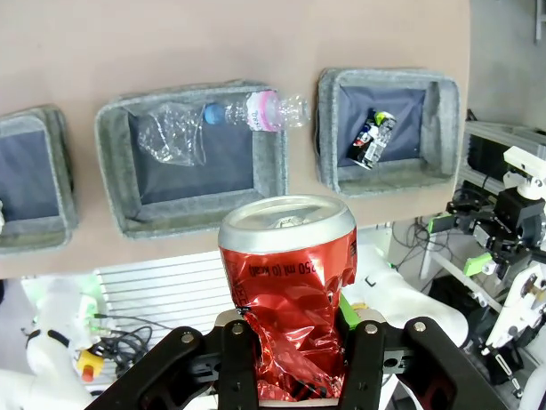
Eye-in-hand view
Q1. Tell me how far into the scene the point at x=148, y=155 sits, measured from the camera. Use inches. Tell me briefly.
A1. 20.2 inches.

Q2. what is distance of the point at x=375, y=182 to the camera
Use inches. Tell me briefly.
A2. It's roughly 24.0 inches from the lens.

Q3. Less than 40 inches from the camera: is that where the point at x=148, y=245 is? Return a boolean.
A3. true

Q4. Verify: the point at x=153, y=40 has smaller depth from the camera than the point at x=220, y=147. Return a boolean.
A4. true

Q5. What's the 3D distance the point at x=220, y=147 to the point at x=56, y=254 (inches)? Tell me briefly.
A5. The distance is about 15.4 inches.

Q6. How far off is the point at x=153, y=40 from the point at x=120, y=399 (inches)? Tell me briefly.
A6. About 20.2 inches.

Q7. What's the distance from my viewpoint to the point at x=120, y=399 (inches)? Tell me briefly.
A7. About 2.9 inches from the camera.

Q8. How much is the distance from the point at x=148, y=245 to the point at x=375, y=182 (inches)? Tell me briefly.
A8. Around 17.9 inches.

